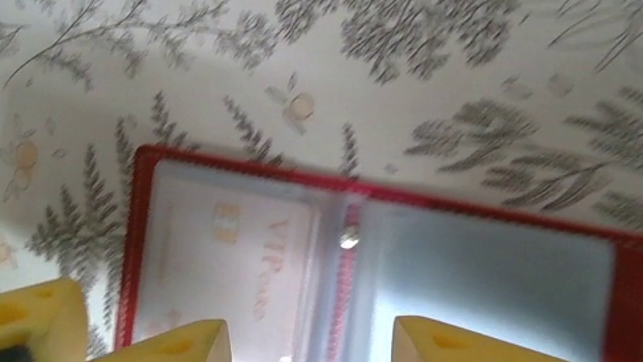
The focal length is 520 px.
State the distance between the gripper fingertips and the pale card at (255,271). Reply in plain English. Close to 6.3 cm.
